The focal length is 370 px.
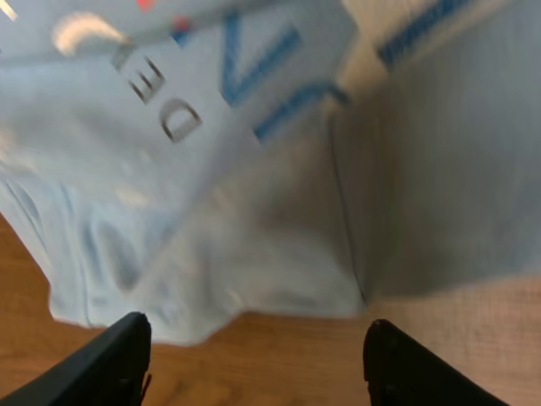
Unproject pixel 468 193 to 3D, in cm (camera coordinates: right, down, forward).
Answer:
(5.9, -0.3, 11.0)

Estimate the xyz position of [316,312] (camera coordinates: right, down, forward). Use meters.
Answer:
(0.018, 0.043, 0.143)

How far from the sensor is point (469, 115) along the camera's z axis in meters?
0.103

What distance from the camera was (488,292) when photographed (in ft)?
0.387

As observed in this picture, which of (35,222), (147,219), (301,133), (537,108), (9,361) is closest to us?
(537,108)

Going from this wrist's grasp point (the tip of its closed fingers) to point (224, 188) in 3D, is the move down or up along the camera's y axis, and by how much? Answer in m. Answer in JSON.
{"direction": "up", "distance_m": 0.039}

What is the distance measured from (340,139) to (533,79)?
2.03 inches

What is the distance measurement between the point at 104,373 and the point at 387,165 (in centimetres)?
9.3

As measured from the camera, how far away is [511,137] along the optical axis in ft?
0.333

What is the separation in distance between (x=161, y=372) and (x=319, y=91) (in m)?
0.161

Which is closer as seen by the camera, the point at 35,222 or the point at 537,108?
the point at 537,108

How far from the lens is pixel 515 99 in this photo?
9.8 cm

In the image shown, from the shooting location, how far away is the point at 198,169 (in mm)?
138

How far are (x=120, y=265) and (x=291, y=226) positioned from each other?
89 mm

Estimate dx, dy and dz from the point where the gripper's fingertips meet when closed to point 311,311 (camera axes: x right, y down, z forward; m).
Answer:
(0.020, 0.008, 0.048)

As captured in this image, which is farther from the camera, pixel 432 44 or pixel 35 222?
pixel 35 222

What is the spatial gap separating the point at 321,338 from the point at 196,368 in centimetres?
7.0

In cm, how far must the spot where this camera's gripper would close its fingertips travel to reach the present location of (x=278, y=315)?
5.7

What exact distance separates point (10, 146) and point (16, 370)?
177 millimetres

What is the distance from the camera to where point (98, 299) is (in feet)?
0.605

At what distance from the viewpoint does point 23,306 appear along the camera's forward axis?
8.33 inches

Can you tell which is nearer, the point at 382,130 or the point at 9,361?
the point at 382,130

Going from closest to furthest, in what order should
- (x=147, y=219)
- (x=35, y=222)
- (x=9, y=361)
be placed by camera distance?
(x=147, y=219) < (x=35, y=222) < (x=9, y=361)

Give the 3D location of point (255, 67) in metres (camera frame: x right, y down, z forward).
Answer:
(-0.005, -0.044, 0.118)

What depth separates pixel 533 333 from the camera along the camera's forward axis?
0.118 m

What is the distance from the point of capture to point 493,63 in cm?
9.7

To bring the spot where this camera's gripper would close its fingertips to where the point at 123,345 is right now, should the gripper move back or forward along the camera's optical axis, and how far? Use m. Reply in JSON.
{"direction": "back", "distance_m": 0.018}
